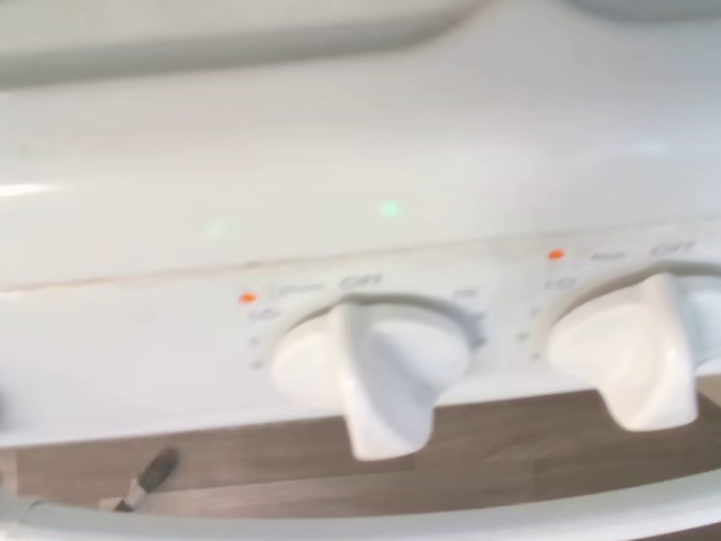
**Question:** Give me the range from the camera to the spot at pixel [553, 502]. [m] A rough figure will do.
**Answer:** That's 0.31 m.

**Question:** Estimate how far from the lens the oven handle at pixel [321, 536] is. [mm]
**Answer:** Close to 299 mm.

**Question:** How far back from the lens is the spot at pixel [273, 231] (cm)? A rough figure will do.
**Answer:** The depth is 17 cm.

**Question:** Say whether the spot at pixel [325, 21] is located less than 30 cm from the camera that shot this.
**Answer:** Yes.

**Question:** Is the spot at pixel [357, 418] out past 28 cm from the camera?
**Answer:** No.

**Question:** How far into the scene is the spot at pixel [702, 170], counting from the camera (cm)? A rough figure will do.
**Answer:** Its depth is about 17 cm.

